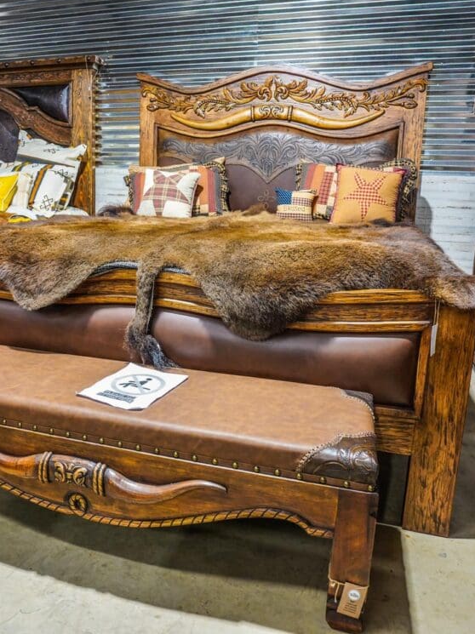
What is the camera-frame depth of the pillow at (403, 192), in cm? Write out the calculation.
Edges: (391, 160), (411, 218)
True size across the view ≈ 38.1 cm
Size in pixels = sqrt((411 - 391)^2 + (218 - 160)^2) = 61 px
Focal length ≈ 510 px
Distance = focal length * true size / size in pixels = 510 * 38.1 / 61 = 318.5 cm
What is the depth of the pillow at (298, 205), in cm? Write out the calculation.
Edges: (277, 205), (313, 205)
True size across the view ≈ 22.0 cm
Size in pixels = 313 - 277 = 36 px
Distance = focal length * true size / size in pixels = 510 * 22.0 / 36 = 311.7 cm
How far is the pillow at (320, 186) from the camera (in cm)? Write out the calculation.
Edges: (317, 163), (317, 218)
True size across the view ≈ 34.3 cm
Size in pixels = 218 - 163 = 55 px
Distance = focal length * true size / size in pixels = 510 * 34.3 / 55 = 318.1 cm
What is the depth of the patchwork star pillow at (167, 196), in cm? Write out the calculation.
Edges: (136, 212), (198, 173)
True size across the view ≈ 46.3 cm
Size in pixels = sqrt((198 - 136)^2 + (212 - 173)^2) = 73 px
Distance = focal length * true size / size in pixels = 510 * 46.3 / 73 = 323.5 cm
